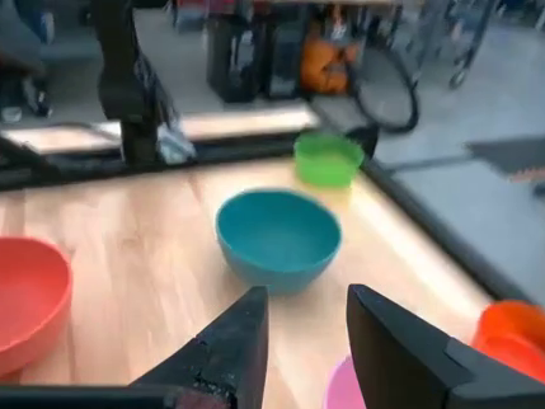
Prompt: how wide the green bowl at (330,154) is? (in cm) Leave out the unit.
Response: 11.7

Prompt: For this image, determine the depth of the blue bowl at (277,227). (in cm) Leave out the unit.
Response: 53.8

